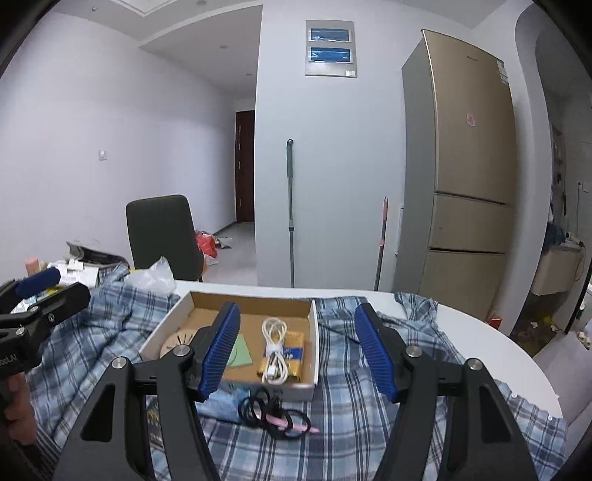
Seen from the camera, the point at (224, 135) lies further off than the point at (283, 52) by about 231 centimetres.
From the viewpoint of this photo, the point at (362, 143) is 123 centimetres away.
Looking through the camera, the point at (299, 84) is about 117 centimetres away.
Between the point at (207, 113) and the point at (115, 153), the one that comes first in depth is the point at (115, 153).
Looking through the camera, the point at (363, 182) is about 131 centimetres away.
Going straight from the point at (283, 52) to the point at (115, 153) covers 156 centimetres.
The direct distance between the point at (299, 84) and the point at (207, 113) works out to 224 centimetres.
